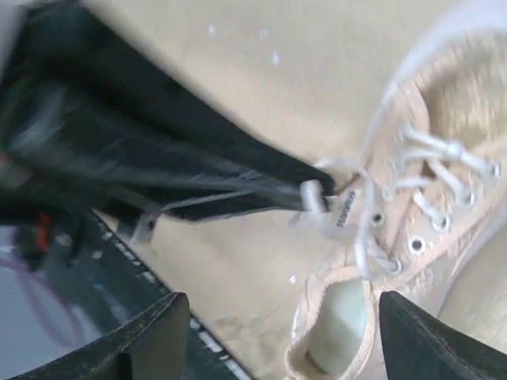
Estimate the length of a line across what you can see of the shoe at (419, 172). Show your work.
Physical size: about 8.6 cm
Opposite edges: (368, 130), (494, 234)
Size in pixels = sqrt((494 - 368)^2 + (234 - 130)^2) = 163 px
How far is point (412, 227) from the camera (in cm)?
22.6
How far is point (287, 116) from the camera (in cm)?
33.1
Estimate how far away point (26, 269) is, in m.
0.592
